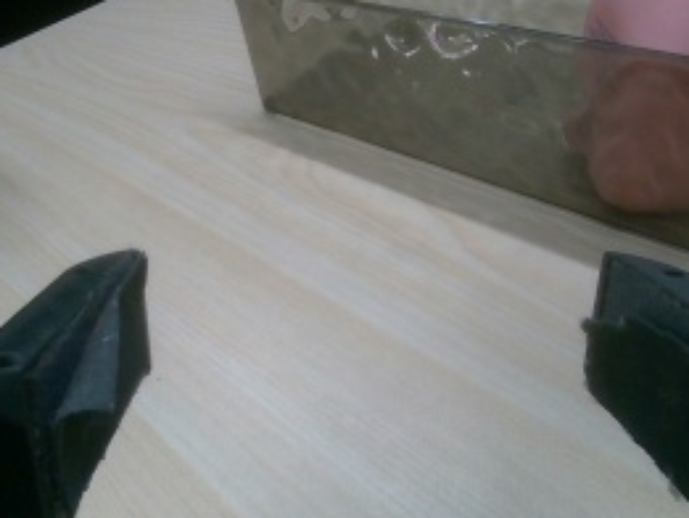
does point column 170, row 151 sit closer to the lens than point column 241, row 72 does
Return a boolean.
true
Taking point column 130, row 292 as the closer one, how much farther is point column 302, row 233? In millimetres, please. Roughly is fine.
174 mm
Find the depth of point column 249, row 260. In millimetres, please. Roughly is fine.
254 mm
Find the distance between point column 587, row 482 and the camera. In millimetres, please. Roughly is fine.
172 mm
